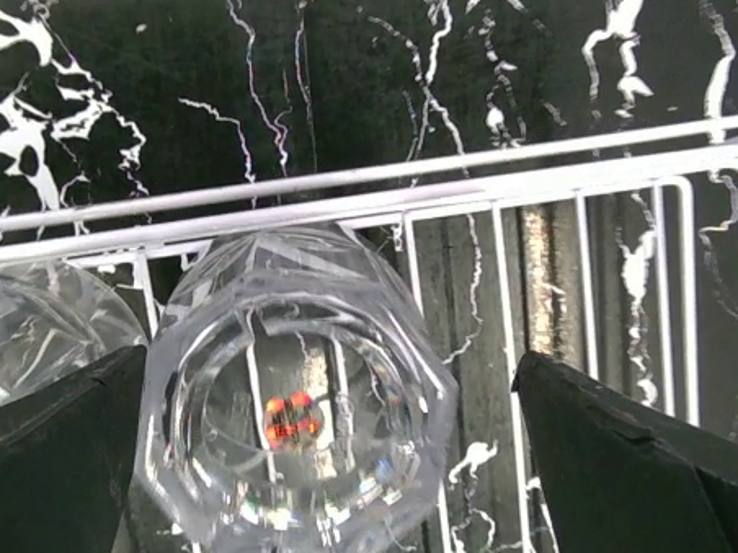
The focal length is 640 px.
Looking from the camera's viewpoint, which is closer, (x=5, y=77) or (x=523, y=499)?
(x=5, y=77)

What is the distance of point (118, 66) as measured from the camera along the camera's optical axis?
0.207m

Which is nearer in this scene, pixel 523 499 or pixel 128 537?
pixel 128 537

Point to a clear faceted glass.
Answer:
(299, 431)

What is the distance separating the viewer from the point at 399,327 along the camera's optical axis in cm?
13.0

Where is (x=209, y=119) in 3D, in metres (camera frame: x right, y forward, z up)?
(-0.054, 0.216, 0.053)

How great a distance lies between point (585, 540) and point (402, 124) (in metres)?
0.159

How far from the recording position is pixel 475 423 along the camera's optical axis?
254 mm

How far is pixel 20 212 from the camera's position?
0.207 metres

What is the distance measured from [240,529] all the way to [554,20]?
204 millimetres

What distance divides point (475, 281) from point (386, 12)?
10.3cm

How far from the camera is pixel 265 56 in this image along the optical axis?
0.216 metres

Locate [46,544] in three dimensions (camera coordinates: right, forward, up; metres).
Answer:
(-0.048, 0.092, -0.040)

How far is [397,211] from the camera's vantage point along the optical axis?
23.4cm

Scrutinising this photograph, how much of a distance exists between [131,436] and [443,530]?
167mm

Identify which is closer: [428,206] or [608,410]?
[608,410]

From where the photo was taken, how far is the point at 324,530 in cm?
13.4

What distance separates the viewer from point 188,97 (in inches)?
8.40
